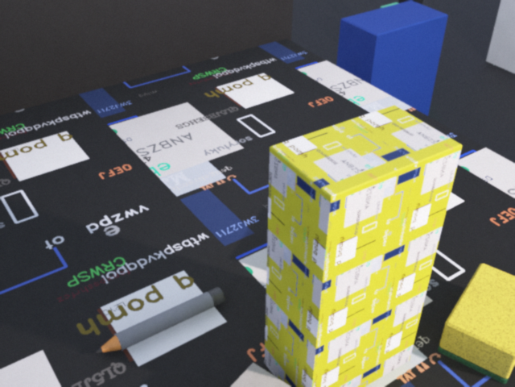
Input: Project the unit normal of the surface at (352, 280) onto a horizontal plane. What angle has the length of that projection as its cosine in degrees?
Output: 0°
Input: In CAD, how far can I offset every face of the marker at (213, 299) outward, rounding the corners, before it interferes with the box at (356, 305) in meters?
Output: 0.079m
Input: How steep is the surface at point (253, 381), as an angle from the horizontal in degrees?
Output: 0°
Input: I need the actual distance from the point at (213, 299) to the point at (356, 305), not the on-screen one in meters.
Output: 0.185m
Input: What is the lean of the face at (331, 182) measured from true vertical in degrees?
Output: 90°
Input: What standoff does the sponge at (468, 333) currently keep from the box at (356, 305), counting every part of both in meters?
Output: 0.030m
